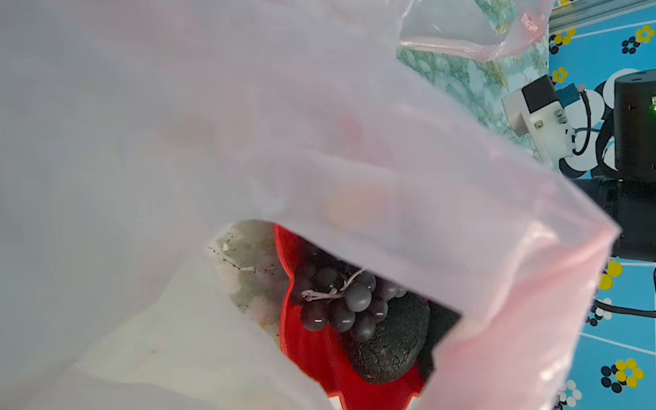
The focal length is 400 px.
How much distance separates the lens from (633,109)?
0.721 ft

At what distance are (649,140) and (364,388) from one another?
26.2cm

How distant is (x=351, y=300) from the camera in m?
0.28

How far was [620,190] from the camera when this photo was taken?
0.804 feet

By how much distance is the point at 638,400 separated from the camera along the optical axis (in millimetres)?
624

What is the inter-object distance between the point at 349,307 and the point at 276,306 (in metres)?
0.06

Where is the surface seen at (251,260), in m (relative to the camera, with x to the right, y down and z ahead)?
(-0.050, 0.036, 0.297)

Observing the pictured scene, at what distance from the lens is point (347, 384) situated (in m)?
0.30

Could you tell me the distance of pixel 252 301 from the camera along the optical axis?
296mm

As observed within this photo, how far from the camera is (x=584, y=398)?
69.3 centimetres

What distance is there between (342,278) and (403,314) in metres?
0.07

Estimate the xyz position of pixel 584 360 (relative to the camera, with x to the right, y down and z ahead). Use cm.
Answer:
(49.9, 28.3, 69.9)

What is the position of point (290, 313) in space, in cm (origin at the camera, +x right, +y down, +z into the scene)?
(-2.2, 6.7, 27.3)

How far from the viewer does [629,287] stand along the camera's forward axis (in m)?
0.65

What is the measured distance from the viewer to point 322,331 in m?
0.31
